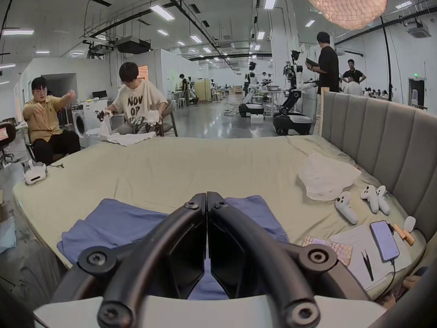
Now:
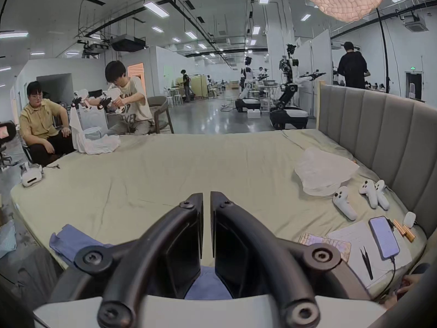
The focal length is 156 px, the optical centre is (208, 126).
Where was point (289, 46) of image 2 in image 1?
[294, 52]
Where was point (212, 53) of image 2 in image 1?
[216, 57]
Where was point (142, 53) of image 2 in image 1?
[147, 56]
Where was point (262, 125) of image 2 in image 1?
[265, 130]
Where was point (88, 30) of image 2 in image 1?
[93, 31]
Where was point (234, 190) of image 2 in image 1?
[239, 194]
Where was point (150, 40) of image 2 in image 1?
[155, 43]
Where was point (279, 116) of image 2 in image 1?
[283, 122]
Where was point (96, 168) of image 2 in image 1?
[101, 168]
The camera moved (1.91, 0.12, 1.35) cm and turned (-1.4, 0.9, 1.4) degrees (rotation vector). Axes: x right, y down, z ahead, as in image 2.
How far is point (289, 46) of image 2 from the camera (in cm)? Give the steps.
In image 1: (294, 52)
Lens distortion: too large to triangulate
Estimated depth ≈ 233.0 cm
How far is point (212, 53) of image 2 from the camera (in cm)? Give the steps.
In image 1: (216, 57)
Lens distortion: too large to triangulate
Estimated depth ≈ 720.2 cm
